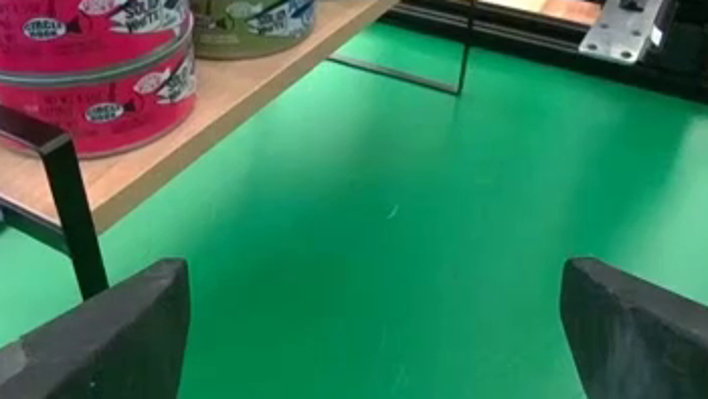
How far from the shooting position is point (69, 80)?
0.21 m

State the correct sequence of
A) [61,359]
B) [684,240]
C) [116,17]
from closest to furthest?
[61,359]
[116,17]
[684,240]

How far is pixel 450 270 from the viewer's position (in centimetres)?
40.5

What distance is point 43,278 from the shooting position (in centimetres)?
38.2

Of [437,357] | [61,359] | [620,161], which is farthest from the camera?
[620,161]

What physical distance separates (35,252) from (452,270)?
0.26 m

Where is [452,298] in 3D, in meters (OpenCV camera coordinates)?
(0.056, 0.057, 0.387)

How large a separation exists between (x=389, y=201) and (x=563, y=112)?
0.636ft

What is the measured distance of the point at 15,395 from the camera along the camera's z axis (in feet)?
0.20

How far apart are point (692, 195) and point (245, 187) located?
314 millimetres

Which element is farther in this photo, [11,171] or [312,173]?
[312,173]

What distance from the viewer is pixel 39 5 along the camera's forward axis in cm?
19.2

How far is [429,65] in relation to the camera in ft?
2.00

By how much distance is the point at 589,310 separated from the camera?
10.0cm

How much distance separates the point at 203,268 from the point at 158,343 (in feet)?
1.04

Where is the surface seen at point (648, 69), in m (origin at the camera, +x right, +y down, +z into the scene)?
(0.259, -0.115, 0.586)

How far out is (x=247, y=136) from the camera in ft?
1.68

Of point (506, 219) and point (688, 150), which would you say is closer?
point (506, 219)

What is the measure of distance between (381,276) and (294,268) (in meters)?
0.05

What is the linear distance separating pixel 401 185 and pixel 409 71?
0.554ft

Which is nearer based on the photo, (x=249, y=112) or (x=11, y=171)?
(x=11, y=171)

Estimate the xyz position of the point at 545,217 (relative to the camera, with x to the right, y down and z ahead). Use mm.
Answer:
(127, 12, 447)

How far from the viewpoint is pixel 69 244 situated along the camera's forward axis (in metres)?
0.20
